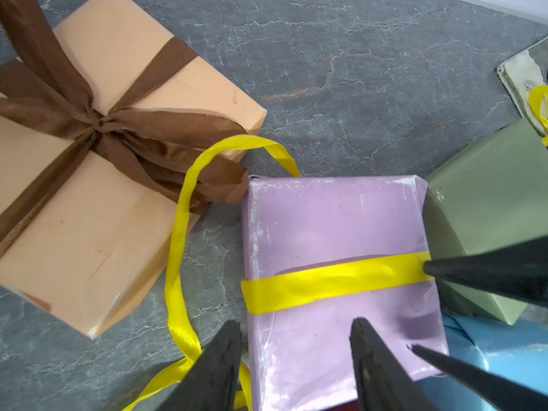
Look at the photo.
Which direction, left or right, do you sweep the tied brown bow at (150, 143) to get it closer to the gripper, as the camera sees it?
right
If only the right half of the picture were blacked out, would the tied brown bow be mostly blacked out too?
no
